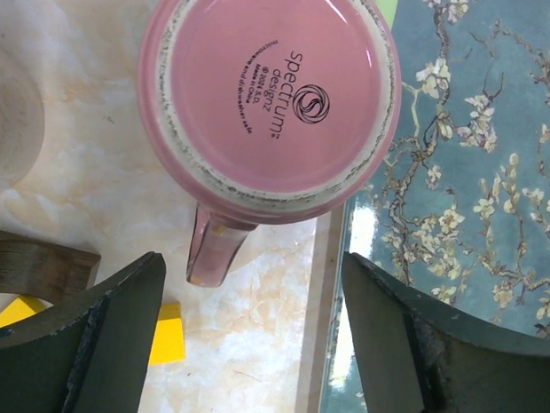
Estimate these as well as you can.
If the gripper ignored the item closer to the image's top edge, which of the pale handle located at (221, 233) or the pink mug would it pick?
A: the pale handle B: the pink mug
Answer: A: the pale handle
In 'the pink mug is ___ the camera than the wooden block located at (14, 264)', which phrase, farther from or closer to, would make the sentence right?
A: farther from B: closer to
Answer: B: closer to
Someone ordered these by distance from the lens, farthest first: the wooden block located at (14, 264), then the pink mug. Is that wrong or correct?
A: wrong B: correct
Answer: B: correct
